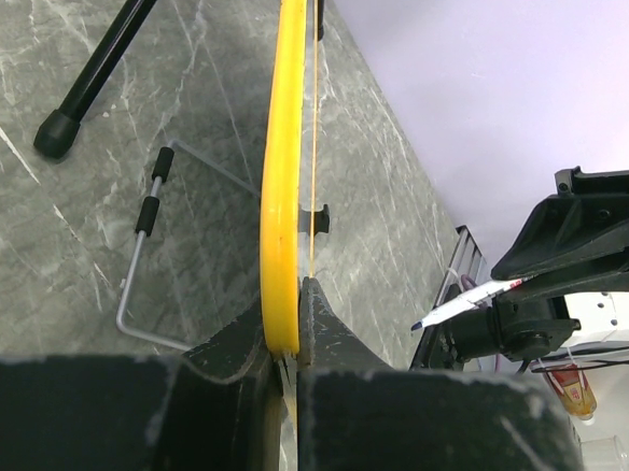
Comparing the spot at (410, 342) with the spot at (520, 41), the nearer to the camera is the spot at (410, 342).
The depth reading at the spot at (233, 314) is 317 mm.
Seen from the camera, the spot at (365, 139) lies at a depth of 606 mm.
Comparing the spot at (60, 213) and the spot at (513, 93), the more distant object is the spot at (513, 93).
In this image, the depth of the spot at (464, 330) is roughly 546 mm.
